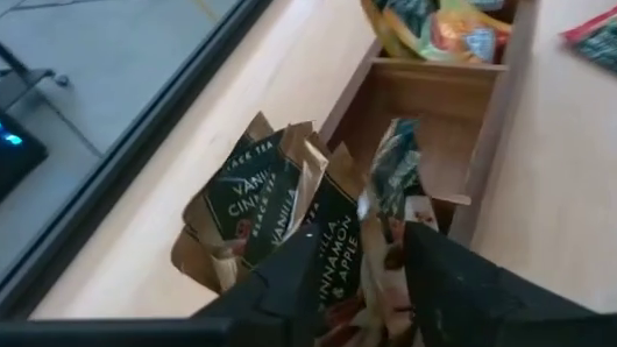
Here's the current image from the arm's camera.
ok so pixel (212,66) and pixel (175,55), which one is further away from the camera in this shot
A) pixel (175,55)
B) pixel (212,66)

A) pixel (175,55)

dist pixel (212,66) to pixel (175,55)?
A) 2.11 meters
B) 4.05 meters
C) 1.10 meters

A) 2.11 meters

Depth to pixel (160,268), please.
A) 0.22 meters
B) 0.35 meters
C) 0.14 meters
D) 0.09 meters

A) 0.22 meters

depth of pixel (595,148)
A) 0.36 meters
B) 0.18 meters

B) 0.18 meters

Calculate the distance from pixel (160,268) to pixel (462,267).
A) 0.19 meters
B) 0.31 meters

A) 0.19 meters

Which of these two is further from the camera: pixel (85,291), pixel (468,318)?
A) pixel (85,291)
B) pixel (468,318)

A) pixel (85,291)

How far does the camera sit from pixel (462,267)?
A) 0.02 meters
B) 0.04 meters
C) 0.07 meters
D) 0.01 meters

C) 0.07 meters

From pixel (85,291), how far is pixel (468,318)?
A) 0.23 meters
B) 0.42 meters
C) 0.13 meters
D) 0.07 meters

A) 0.23 meters

